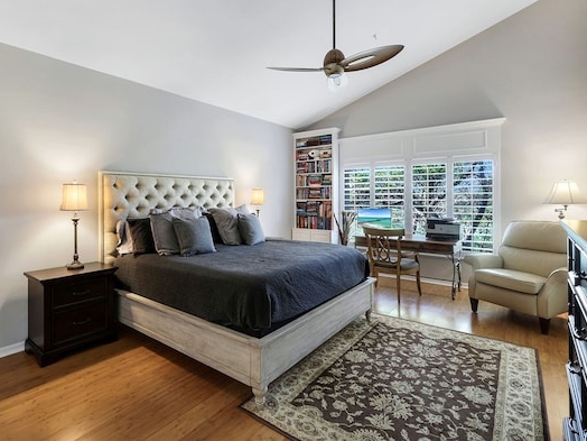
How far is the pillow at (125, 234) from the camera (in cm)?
328.9
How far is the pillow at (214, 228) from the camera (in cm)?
383.0
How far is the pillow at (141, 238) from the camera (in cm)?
317.1
